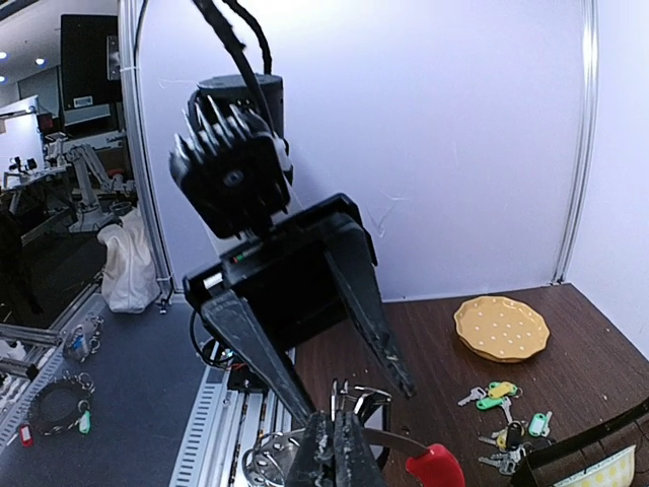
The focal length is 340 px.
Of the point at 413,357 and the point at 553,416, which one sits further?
the point at 413,357

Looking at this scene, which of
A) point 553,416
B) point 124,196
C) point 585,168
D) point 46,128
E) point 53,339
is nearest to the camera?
point 553,416

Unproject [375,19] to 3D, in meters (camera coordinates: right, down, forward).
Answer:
(0.089, -0.421, 0.561)

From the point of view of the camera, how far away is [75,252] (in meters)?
2.721

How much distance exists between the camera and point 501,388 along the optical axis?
475mm

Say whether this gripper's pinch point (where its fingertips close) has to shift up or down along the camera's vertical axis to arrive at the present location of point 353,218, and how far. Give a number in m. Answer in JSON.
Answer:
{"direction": "up", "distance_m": 0.066}

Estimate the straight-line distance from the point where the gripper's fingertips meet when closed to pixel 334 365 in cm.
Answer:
49.9

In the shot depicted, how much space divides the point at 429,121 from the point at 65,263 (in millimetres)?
3227

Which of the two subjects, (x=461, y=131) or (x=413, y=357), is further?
(x=461, y=131)

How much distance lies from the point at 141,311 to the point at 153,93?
18.83 inches

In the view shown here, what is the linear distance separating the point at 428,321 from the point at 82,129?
5027 mm

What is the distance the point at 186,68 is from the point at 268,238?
1.915 ft

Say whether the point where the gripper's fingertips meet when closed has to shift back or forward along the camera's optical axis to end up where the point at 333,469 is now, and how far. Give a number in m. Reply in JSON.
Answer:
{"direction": "back", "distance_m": 0.026}

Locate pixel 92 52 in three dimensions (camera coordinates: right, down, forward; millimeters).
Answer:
(-537, -428, 572)

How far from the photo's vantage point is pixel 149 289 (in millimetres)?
703

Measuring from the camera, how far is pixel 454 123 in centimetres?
65.3

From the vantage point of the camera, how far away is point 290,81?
61.1 cm

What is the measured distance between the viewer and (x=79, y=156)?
3.403 ft

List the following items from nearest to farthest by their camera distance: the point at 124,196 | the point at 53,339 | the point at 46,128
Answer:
the point at 53,339, the point at 124,196, the point at 46,128

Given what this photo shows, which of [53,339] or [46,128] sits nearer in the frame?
[53,339]

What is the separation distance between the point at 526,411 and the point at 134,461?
23.19 inches

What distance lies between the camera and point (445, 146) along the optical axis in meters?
0.674

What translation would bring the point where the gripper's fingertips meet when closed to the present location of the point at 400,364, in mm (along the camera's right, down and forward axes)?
(27, -5, 38)

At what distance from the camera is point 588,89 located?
59.8 centimetres

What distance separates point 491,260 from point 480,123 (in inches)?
13.17

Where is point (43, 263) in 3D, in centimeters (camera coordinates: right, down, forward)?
(-272.7, 21.7, 249.0)

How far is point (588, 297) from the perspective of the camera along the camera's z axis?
0.679m
